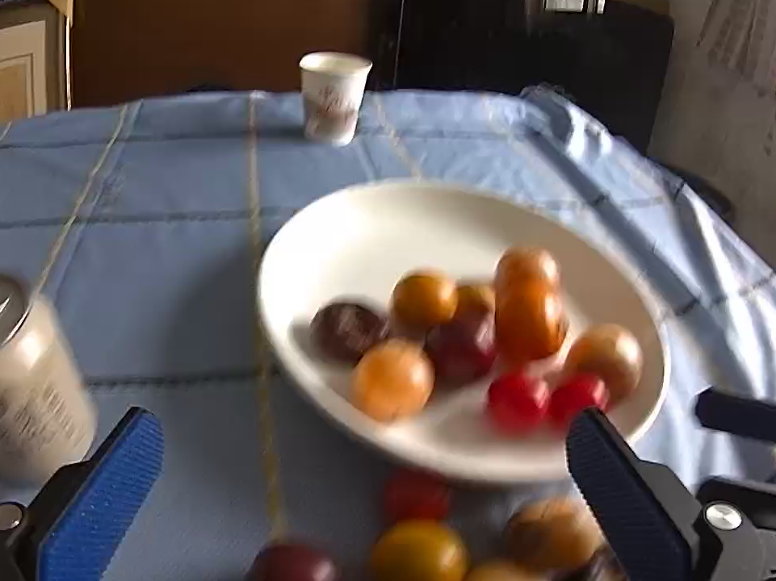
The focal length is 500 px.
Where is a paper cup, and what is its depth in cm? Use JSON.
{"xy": [332, 77], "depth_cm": 46.1}
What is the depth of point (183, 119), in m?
0.53
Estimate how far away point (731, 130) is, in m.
1.24
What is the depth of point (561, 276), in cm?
35.4
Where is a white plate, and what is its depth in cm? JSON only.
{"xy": [350, 244], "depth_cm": 34.3}
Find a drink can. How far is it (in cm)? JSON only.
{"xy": [0, 353], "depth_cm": 14.9}
